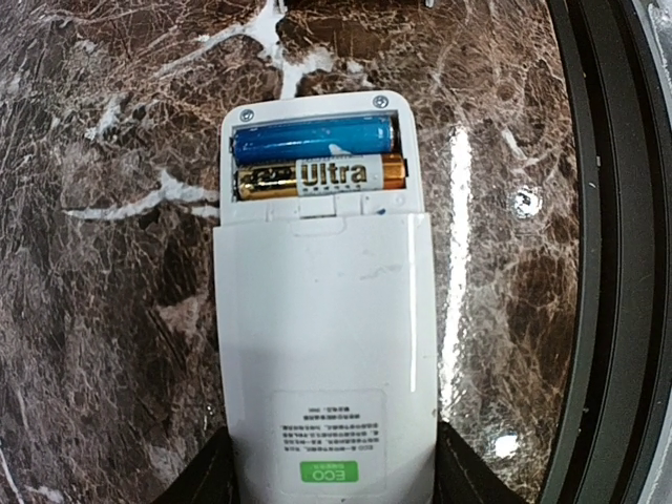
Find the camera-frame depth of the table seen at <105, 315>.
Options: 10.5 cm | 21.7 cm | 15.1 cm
10.5 cm
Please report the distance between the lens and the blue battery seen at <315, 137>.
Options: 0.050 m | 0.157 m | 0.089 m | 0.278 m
0.089 m
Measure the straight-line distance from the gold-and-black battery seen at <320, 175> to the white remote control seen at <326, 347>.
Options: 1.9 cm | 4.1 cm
4.1 cm
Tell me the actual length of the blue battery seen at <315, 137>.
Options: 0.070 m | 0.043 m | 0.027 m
0.043 m
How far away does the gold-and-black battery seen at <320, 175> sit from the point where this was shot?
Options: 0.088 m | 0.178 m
0.088 m
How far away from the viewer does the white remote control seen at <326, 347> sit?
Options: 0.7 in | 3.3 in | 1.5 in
3.3 in
